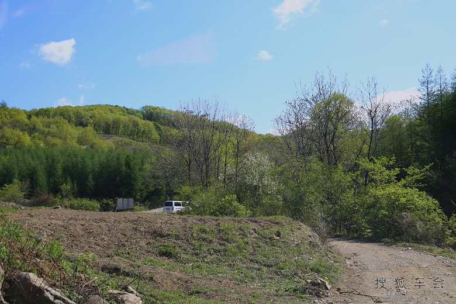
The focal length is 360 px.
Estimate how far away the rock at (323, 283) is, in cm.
789.5
